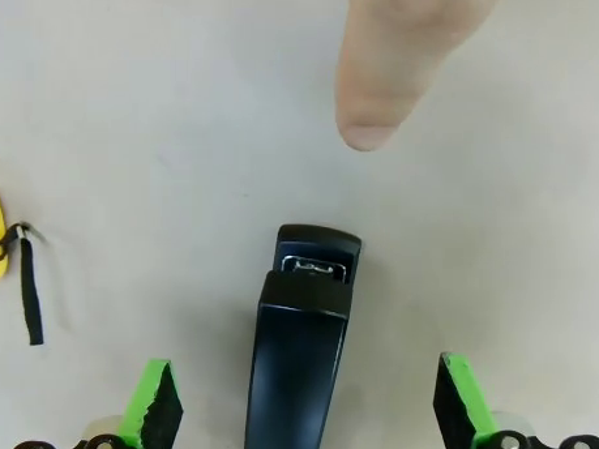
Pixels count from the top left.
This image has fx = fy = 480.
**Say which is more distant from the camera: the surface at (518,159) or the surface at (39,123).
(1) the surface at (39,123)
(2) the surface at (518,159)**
1

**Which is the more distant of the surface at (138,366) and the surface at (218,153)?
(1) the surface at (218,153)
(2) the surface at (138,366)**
2

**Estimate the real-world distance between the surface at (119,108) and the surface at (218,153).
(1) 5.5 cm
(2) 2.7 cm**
1

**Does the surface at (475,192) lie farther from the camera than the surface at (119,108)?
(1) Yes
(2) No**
2

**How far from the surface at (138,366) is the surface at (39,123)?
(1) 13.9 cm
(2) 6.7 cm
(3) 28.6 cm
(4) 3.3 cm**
1

